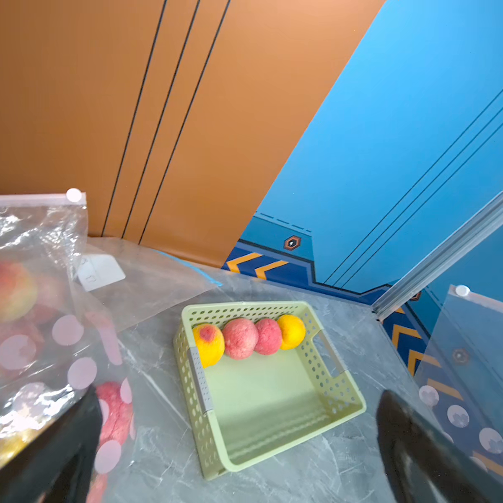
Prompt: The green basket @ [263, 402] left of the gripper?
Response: No

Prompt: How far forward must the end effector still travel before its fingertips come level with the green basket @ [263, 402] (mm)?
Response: 252 mm

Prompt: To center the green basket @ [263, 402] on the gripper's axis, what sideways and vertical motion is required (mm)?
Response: 36 mm right, 349 mm down

